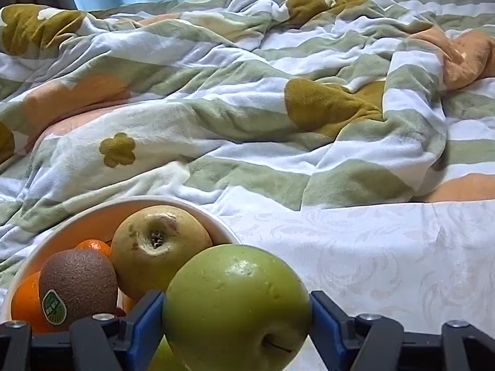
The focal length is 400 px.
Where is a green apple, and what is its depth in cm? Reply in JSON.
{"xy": [235, 310], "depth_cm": 11.4}
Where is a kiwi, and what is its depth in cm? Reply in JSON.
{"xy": [76, 281], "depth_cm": 22.5}
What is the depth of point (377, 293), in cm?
26.3
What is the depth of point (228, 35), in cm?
87.7
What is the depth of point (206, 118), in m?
0.677
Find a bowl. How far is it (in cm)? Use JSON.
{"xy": [97, 223], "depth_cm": 31.8}
